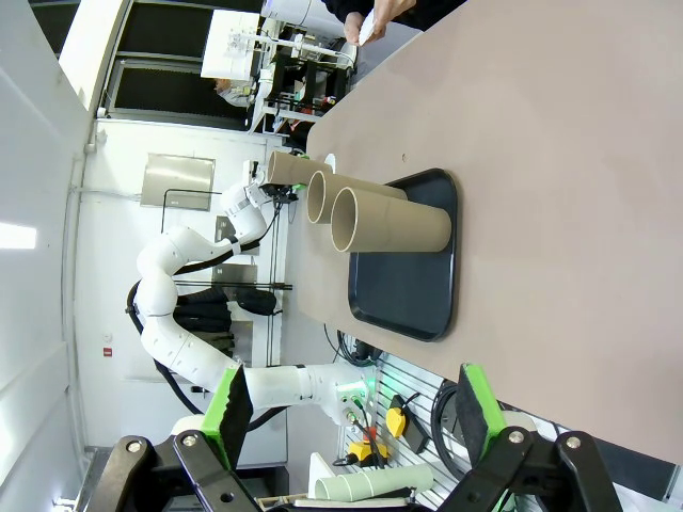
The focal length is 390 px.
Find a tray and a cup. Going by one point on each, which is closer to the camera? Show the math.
Tray: at (401, 292), depth ≈ 65.8 cm
Cup: at (370, 223), depth ≈ 47.9 cm
Depths: 47.9 < 65.8
Answer: cup
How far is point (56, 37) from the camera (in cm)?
276.5
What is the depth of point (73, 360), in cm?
346.2
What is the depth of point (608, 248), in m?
0.31
